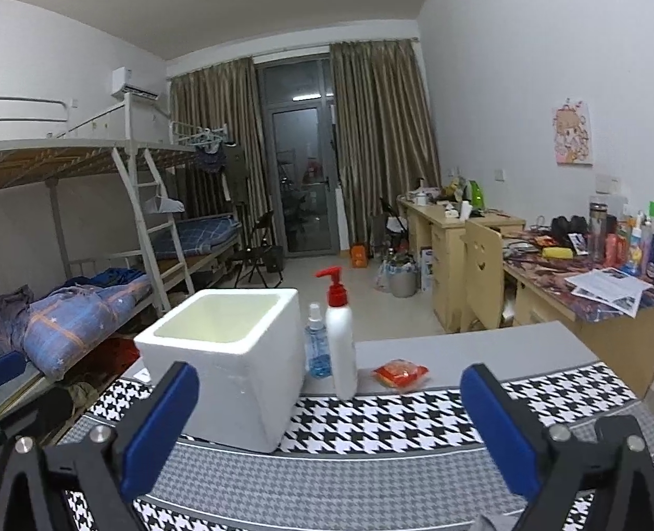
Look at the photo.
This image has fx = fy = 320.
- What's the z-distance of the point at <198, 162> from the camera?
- 2.79 meters
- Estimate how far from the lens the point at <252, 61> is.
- 3.38 meters
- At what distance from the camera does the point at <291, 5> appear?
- 2.69 meters
